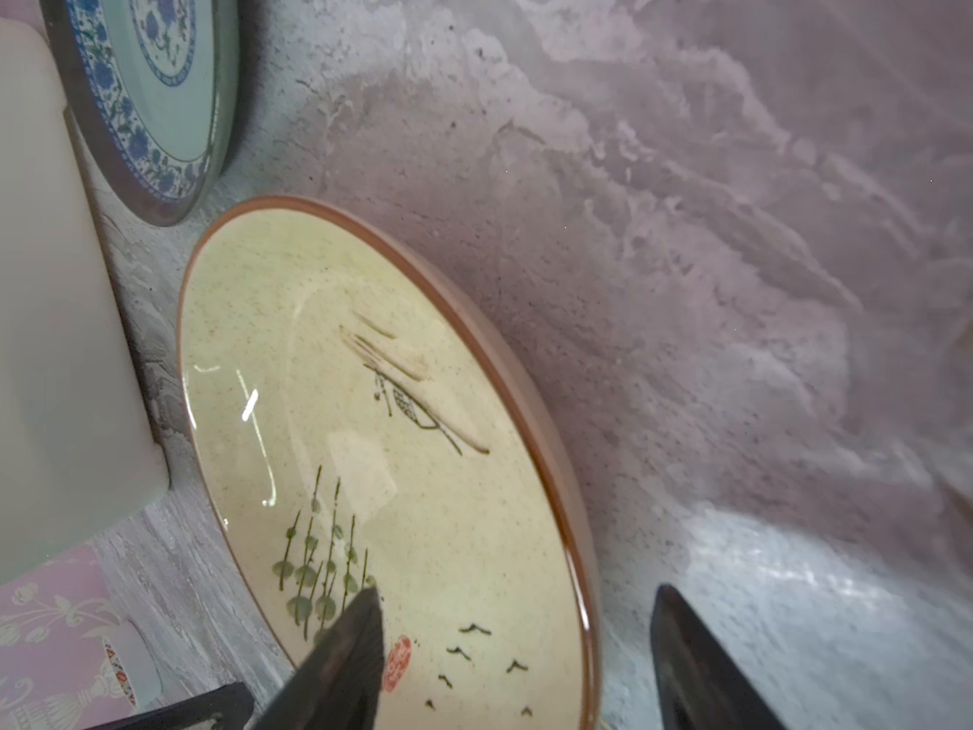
Along the horizontal axis, does the cream brown-rimmed plate at (387, 469) sit right of the gripper?
a. Yes b. No
b
do the fingertips overshoot the cream brown-rimmed plate at (387, 469) when the gripper goes 4 centimetres forward?
a. Yes b. No
b
